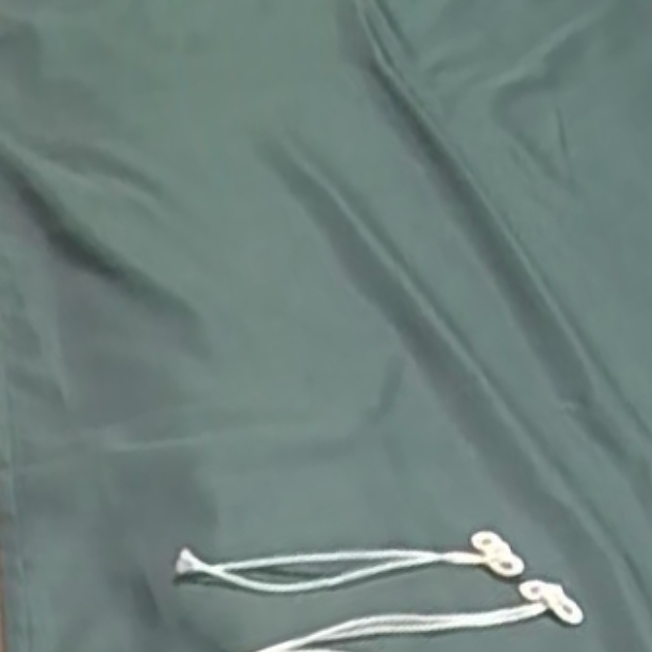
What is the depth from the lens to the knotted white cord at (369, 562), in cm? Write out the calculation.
Edge pixels: (173, 578), (522, 557)
Physical size parallel to the image plane: about 12.6 cm
Size in the image = sqrt((522 - 173)^2 + (578 - 557)^2) = 350 px
Focal length: about 1220 px
Distance = focal length * physical size / size in the image = 1220 * 12.6 / 350 = 43.9 cm
